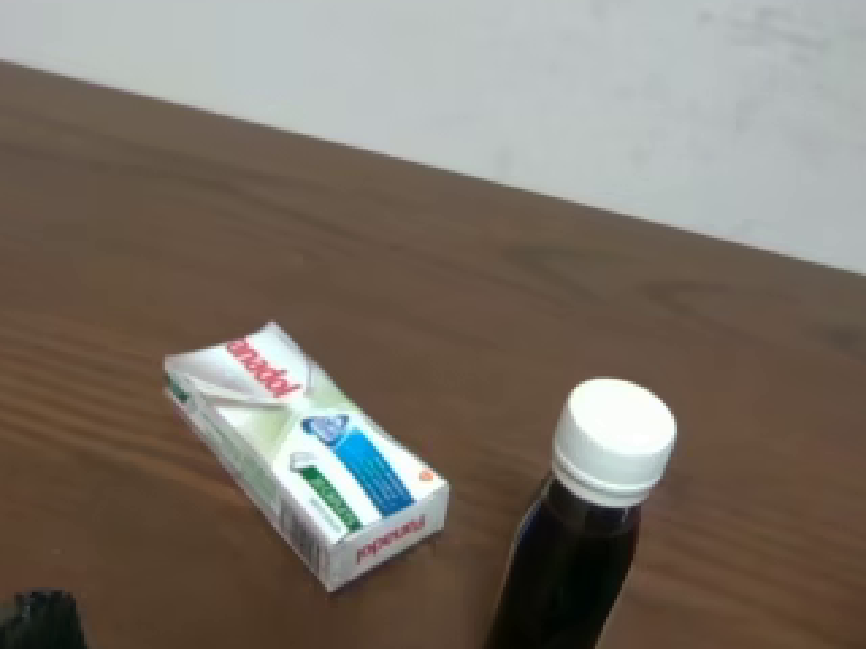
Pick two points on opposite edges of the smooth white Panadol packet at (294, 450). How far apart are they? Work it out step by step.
Actual size ≈ 4.8 cm
Edge pixels: (247, 491), (350, 403)
Size in pixels = √((350 − 247)² + (491 − 403)²) = 135 px
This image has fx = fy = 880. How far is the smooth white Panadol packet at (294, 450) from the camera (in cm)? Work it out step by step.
Depth = focal length × actual size / size in pixels = 880 × 4.8 / 135 = 31.3 cm
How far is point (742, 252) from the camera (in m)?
0.60
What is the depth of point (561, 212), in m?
0.60
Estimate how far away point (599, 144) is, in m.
0.59
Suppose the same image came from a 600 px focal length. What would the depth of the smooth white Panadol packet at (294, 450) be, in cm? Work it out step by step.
Depth = focal length × actual size / size in pixels = 600 × 4.8 / 135 = 21.3 cm
